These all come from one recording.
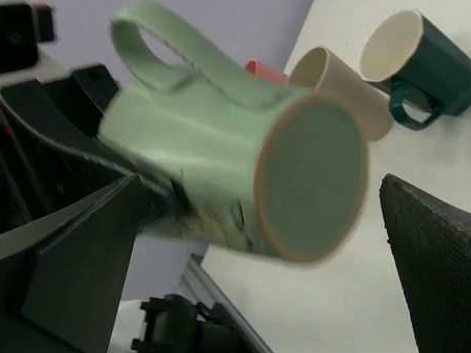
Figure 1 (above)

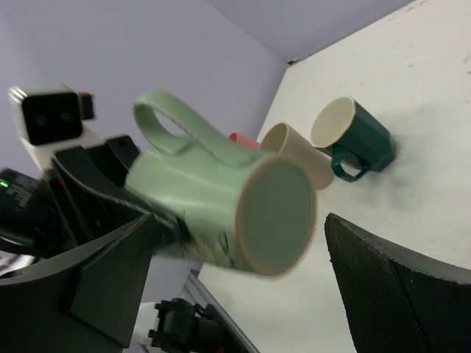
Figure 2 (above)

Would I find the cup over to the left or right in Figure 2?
right

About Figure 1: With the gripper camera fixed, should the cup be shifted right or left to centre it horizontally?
left

